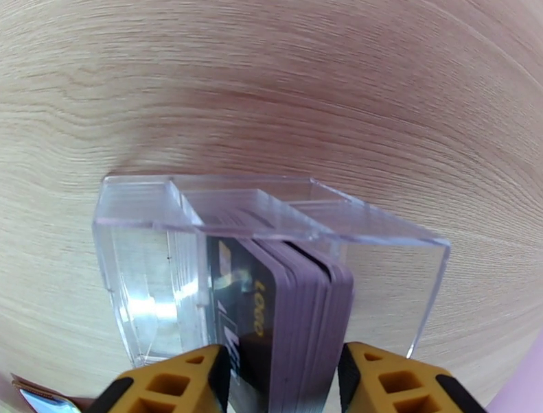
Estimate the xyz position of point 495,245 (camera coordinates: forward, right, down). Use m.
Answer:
(0.158, 0.161, 0.027)

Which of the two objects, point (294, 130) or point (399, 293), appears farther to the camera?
point (399, 293)

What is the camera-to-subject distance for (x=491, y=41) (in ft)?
0.37

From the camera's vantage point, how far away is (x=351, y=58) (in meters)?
0.11

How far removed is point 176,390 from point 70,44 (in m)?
0.14

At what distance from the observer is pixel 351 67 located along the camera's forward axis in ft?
0.36

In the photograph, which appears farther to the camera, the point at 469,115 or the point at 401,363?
the point at 469,115

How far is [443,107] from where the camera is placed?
0.402ft

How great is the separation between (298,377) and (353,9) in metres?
0.14

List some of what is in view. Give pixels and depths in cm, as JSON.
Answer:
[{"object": "credit cards", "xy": [285, 307], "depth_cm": 6.2}]

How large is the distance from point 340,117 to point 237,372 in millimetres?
108

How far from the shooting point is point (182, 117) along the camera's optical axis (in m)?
0.11

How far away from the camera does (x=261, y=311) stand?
2.67 inches

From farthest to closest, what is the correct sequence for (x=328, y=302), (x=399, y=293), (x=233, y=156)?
(x=399, y=293) → (x=233, y=156) → (x=328, y=302)

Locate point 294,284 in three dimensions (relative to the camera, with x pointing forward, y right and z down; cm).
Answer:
(6.2, 0.5, 1.7)

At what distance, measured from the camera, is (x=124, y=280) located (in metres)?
0.12

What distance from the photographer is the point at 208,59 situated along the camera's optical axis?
10.3 centimetres

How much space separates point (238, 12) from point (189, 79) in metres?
0.04
